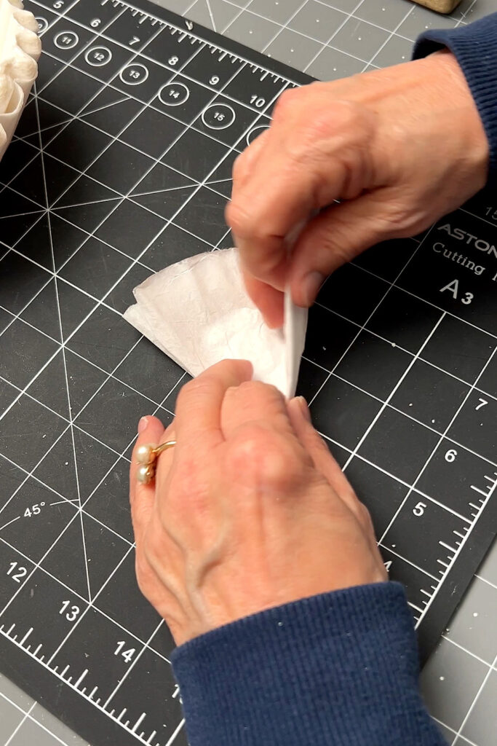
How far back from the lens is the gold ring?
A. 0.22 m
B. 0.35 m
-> B
